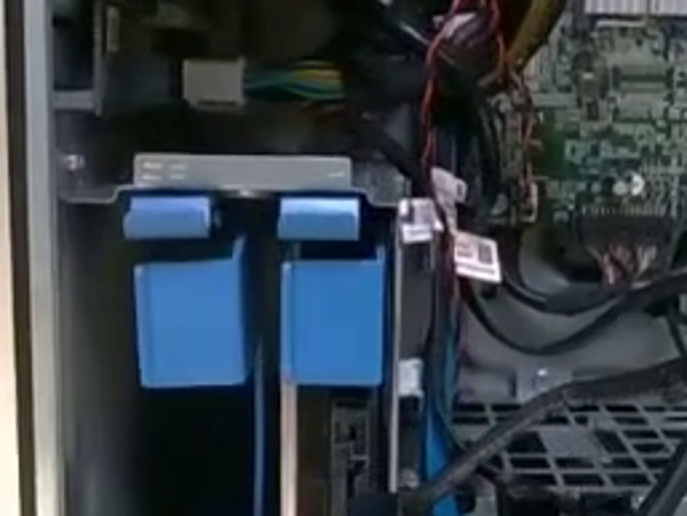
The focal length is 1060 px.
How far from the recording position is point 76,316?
0.751ft

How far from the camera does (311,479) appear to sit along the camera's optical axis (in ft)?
0.757

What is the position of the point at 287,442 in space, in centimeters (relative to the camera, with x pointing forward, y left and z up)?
(23.1, 1.2, -3.9)

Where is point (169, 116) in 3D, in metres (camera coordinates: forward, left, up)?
(0.256, 0.041, 0.034)

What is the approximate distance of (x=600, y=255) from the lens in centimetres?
34.8

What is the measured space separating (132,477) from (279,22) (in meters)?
0.147

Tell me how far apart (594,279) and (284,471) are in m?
0.161

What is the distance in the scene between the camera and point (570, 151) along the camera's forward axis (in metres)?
0.347

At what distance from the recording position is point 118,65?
23.0 cm

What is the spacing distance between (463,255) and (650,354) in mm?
107

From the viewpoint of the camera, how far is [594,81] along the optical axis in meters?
0.341

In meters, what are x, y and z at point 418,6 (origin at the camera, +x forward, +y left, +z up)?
(0.333, -0.024, 0.080)

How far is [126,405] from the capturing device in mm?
280

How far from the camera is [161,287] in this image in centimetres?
21.9

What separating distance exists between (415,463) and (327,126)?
0.094 m

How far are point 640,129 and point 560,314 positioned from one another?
0.220 feet

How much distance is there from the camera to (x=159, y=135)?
0.250m
